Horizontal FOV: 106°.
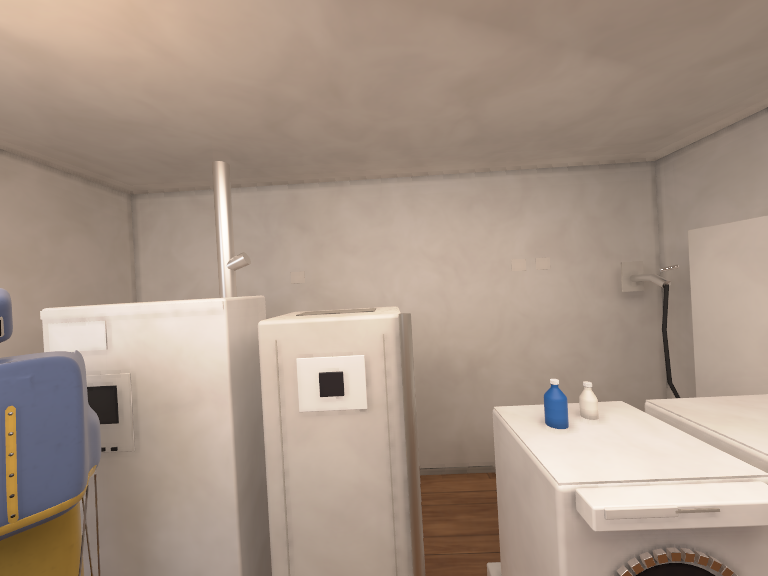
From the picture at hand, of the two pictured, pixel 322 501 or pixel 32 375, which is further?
pixel 322 501

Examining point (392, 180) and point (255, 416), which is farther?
point (392, 180)

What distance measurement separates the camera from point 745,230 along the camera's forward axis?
1.602 metres

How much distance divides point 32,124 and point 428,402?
294.9cm

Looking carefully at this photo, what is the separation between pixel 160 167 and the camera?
2.027 metres

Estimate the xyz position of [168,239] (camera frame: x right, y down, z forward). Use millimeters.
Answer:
(-1841, -414, 2506)

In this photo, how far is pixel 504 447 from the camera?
1345 mm

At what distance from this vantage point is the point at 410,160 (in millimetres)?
2139

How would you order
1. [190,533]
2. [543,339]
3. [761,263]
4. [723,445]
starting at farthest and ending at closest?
[543,339], [761,263], [190,533], [723,445]

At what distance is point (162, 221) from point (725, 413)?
3778 mm

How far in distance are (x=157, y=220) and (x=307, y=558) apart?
267.9 cm

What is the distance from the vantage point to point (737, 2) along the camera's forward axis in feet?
3.311

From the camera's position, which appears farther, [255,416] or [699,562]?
[255,416]

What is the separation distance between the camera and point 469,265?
8.031 ft

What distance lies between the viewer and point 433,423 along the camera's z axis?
2.461 m

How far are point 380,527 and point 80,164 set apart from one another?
2.754m

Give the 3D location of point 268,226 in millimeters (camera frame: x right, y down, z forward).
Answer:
(-978, -521, 2486)

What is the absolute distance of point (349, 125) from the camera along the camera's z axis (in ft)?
5.367

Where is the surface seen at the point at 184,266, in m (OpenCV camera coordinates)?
(-1.703, -0.183, 2.504)

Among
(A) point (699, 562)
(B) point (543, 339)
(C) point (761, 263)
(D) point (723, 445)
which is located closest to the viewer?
(A) point (699, 562)

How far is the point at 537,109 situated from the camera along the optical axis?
5.191ft

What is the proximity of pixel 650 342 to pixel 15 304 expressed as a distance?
4.407 meters

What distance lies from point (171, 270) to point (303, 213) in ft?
4.046
